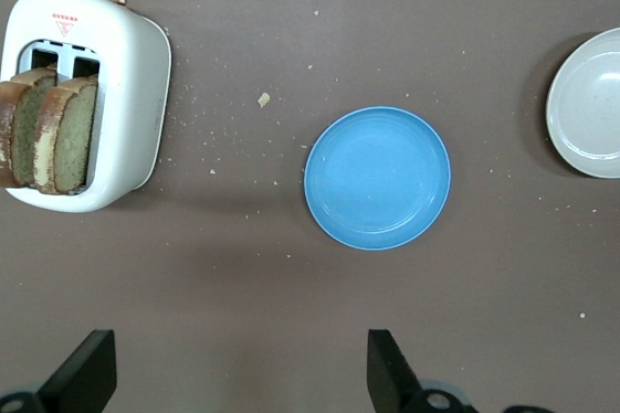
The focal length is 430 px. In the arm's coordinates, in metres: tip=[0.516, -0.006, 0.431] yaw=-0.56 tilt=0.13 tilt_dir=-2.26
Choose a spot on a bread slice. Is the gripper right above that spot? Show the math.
Bread slice: pixel (63, 128)
Spot straight below the gripper: (268, 154)
Gap right in the image: about -0.173 m
Gap up in the image: about 0.061 m
Image right, in the arm's axes = (cos(yaw), sin(yaw)) = (cos(-0.56), sin(-0.56)) = (0.847, -0.531)
Image up, in the arm's axes = (-sin(yaw), cos(yaw)) = (0.531, 0.847)
Move = gap right * image right + gap up * image up = -0.173 * (0.847, -0.531) + 0.061 * (0.531, 0.847) = (-0.114, 0.144) m
Goal = tip + move = (0.516, -0.006) + (-0.114, 0.144) = (0.402, 0.138) m
Distance to move = sqrt((-0.114)^2 + 0.144^2) = 0.184 m
Lined up (within 0.02 m)? 0.184 >= 0.02, so no
